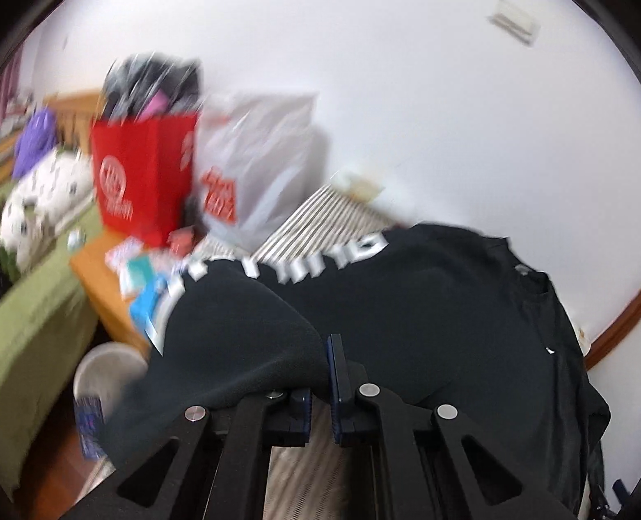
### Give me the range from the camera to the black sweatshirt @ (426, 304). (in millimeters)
269 mm

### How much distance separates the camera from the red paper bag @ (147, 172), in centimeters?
34.9 cm

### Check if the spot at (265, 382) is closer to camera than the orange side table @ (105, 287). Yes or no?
Yes

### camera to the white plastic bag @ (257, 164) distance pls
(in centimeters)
40.3 cm

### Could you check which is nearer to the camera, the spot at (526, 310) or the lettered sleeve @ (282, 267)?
The lettered sleeve @ (282, 267)

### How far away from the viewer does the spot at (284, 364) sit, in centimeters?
8.6 cm

